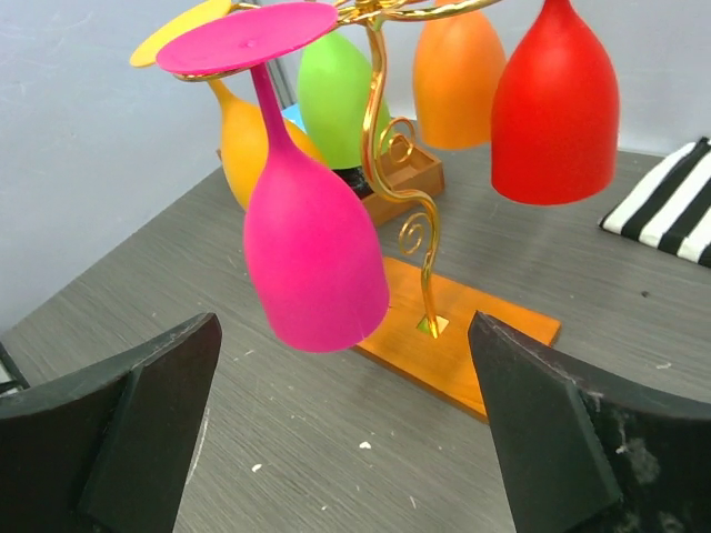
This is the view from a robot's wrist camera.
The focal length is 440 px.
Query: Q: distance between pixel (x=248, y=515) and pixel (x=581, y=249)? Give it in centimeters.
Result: 43.8 centimeters or so.
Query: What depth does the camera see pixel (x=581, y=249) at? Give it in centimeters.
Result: Roughly 48.7 centimeters.
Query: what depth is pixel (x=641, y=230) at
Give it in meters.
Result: Close to 0.467 meters.
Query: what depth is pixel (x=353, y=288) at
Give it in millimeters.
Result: It's about 238 millimeters away.
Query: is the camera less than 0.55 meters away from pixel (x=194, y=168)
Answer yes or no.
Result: No
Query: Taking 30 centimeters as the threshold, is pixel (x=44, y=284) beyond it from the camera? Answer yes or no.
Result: Yes
